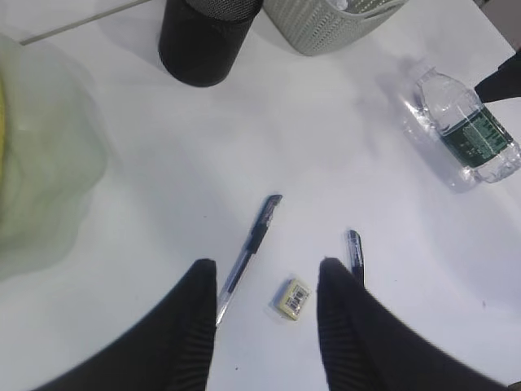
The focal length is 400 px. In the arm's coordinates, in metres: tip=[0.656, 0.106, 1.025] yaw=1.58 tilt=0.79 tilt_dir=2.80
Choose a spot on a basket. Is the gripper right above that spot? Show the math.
Basket: at (315, 28)
Spot straight below the gripper: (166, 318)
Error right in the image ≈ 0.122 m
Error up in the image ≈ 0.294 m
Image right, in the arm's axes = (cos(yaw), sin(yaw)) = (cos(1.58), sin(1.58)) = (-0.009, 1.000)
Image up, in the arm's axes = (-sin(yaw), cos(yaw)) = (-1.000, -0.009)
Move = error right × image right + error up × image up = 0.122 × (-0.009, 1.000) + 0.294 × (-1.000, -0.009) = (-0.295, 0.119) m
Goal = tip + move = (0.656, 0.106) + (-0.295, 0.119) = (0.361, 0.225) m
Distance to move = √((-0.295)² + 0.119²) = 0.318 m
Lined up (within 0.02 m)? 0.318 ≥ 0.02, so no
